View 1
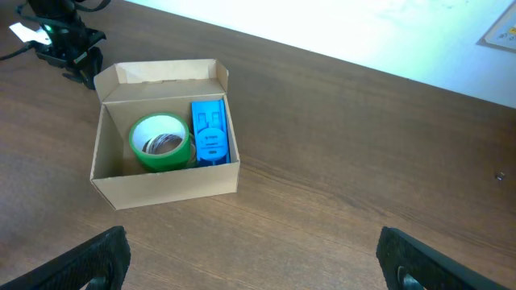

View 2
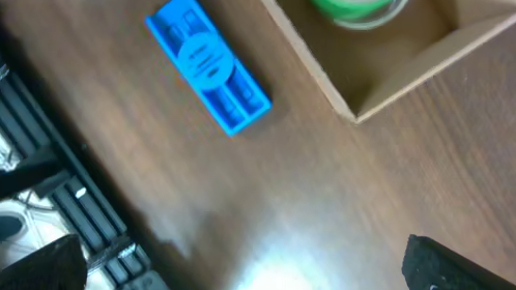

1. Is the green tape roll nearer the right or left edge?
right
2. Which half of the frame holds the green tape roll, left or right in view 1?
left
